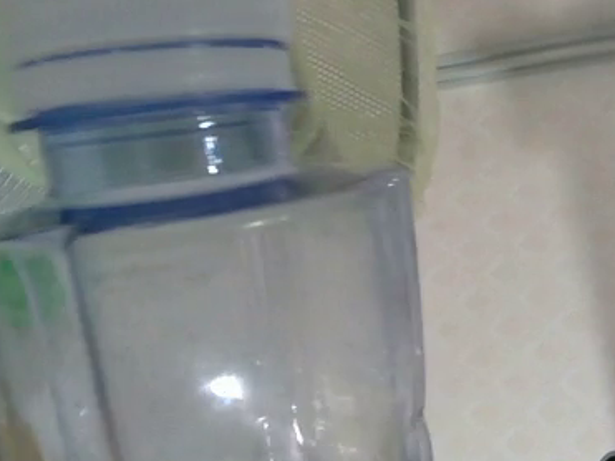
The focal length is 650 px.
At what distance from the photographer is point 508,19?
785mm

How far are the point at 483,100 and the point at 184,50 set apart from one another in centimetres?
83.5

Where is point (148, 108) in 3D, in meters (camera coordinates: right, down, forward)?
(-0.016, -0.013, 0.068)

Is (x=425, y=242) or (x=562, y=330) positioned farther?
(x=425, y=242)

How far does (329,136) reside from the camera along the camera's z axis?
0.304m

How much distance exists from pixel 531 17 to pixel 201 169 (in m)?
0.806

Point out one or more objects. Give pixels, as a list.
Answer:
- clear white-capped plastic bottle (211, 410)

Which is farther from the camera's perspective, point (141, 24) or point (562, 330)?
point (562, 330)

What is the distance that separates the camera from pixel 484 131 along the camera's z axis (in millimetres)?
839

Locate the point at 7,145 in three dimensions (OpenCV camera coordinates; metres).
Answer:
(-0.077, -0.022, 0.171)

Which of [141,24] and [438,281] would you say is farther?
[438,281]

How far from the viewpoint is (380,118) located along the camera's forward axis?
0.992ft

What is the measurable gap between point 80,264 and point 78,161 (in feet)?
0.046

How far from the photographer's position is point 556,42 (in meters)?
0.815

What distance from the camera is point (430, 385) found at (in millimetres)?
762

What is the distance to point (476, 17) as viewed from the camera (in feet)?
2.567

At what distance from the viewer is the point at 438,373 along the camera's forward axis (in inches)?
30.05
